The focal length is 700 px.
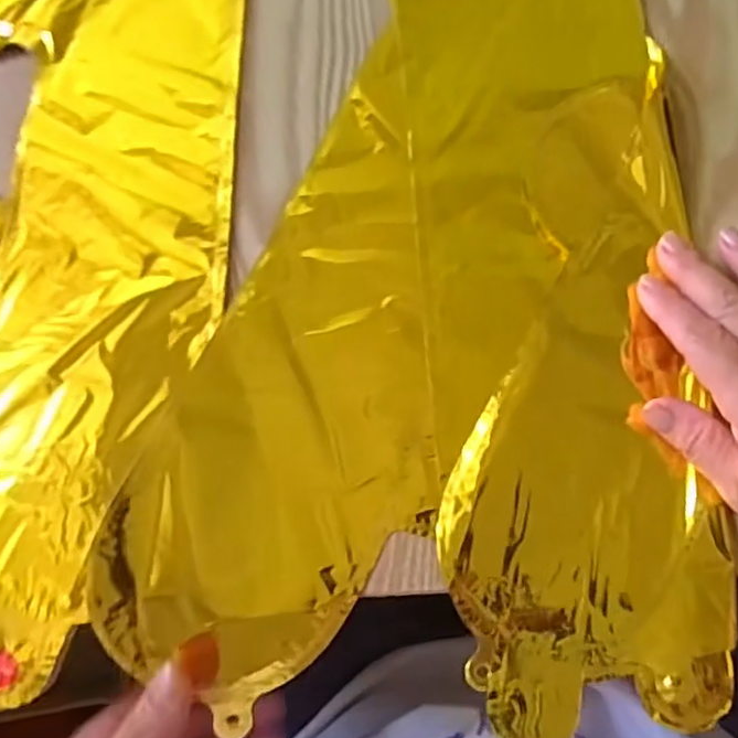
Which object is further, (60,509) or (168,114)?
(168,114)

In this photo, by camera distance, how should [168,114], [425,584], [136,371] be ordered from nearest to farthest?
1. [425,584]
2. [136,371]
3. [168,114]

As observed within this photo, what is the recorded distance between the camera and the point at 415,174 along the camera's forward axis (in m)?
0.343

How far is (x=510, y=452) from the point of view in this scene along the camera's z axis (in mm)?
304

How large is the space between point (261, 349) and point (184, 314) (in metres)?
0.039

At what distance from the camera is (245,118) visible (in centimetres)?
35.9

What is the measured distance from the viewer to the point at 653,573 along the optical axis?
284 mm

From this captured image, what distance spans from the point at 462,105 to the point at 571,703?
28.2 centimetres

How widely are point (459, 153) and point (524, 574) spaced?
0.200 metres

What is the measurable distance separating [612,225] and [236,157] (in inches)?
7.23

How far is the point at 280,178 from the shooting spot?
13.83 inches

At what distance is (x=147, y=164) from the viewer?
0.356 meters

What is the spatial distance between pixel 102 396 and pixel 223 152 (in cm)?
12.9

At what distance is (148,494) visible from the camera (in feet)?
0.978

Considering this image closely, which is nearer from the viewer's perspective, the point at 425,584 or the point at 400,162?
the point at 425,584

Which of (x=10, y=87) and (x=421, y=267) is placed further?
(x=10, y=87)

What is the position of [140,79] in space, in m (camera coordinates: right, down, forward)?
(-0.108, -0.139, 0.367)

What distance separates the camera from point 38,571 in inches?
12.04

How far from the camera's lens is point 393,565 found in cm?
29.9

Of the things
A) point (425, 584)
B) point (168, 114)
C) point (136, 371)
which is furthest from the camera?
point (168, 114)

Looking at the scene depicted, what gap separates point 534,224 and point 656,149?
0.238 feet

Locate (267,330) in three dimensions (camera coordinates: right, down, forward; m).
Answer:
(-0.045, -0.017, 0.330)

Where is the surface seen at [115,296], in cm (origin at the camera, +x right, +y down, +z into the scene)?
(-11.4, -3.2, 34.0)
